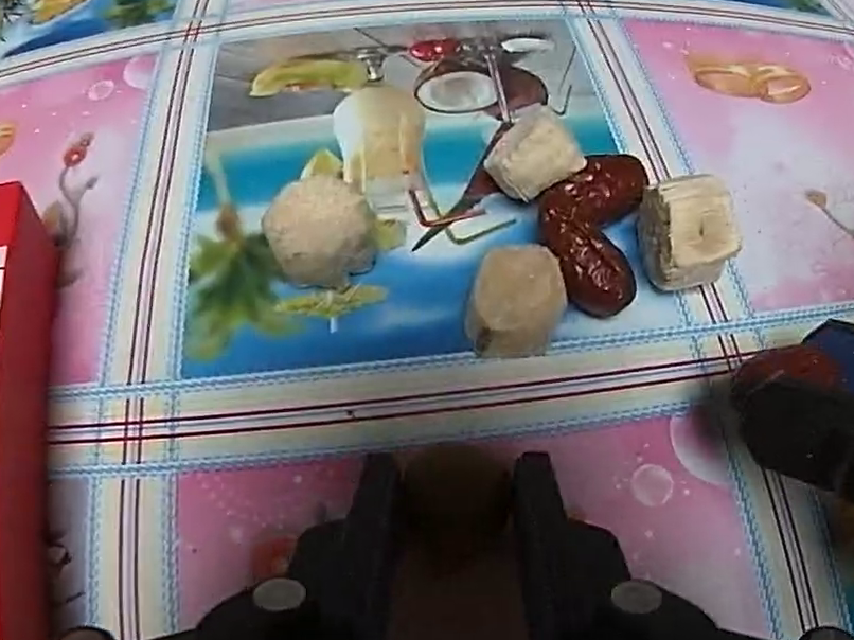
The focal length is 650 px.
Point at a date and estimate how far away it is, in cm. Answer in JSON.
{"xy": [597, 270], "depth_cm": 14.5}
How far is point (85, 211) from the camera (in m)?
0.165
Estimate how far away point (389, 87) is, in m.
0.192
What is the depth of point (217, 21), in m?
0.210
